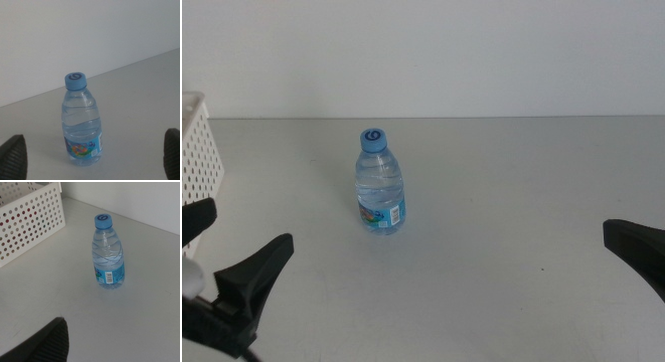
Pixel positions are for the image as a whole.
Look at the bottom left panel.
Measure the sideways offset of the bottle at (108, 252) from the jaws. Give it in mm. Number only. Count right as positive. -36
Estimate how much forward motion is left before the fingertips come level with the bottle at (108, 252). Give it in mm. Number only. 318
